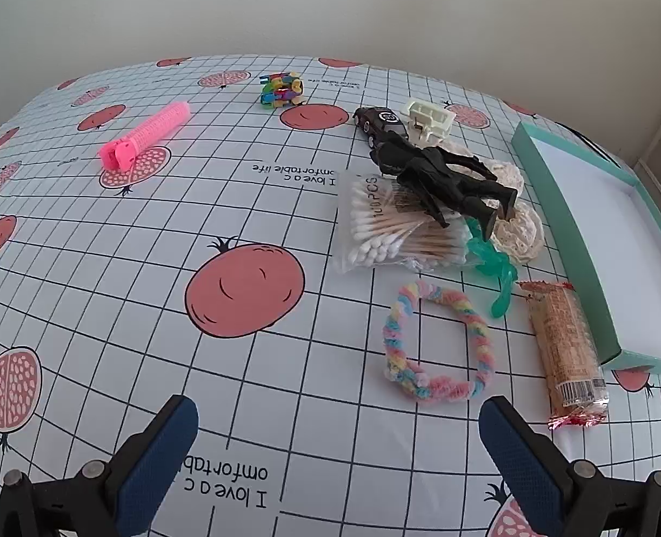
Relative to the camera, the pink hair roller near 147,138 sits at a depth of 264mm.
Along the optical axis, the green clip near 493,270 lies beyond the snack bar near 568,351 by 50mm.
Relative to the camera, the colourful toy near 280,89 sits at a depth of 315mm.
Relative to the camera, the spot at pixel 554,112 sits at a depth of 453mm.
In this image, the depth of the spot at pixel 222,371 is roughly 159mm.
